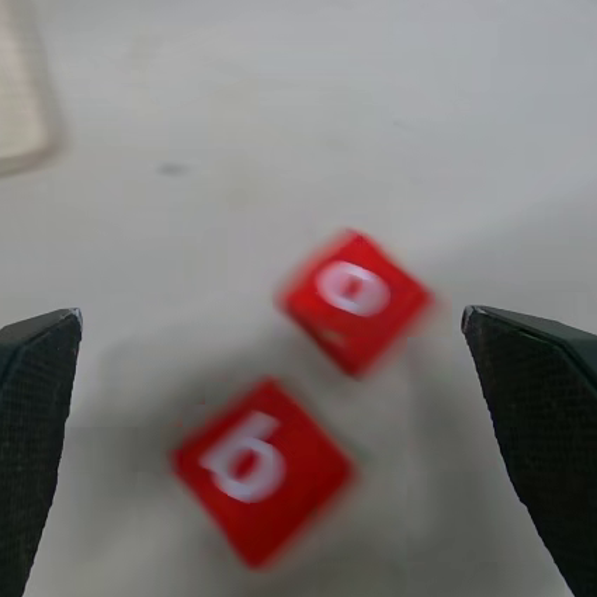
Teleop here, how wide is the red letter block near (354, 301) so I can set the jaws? about 29 millimeters
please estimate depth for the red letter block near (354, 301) about 144 millimeters
